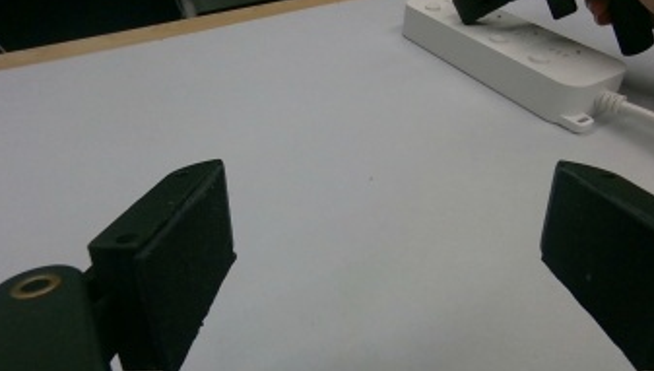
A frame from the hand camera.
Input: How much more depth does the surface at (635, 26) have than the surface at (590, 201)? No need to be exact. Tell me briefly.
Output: Around 9 inches, I think.
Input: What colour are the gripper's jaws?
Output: Black, or very dark
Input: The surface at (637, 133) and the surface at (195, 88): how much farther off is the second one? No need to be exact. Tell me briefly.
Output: 3 inches behind.
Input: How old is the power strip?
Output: Can't tell from the photo
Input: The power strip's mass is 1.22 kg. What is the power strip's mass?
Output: The power strip's mass is 1.22 kg.
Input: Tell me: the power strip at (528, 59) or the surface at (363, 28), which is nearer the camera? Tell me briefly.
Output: The power strip at (528, 59) is in front.
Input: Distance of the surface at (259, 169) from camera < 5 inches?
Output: no
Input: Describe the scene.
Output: Two dark gripper jaws are held open over a plain, pale surface that is mostly empty. A white power strip with a cord lies at the upper right, with dark objects over its far end. A light brown edge runs along the top left, with a dark area beyond it.
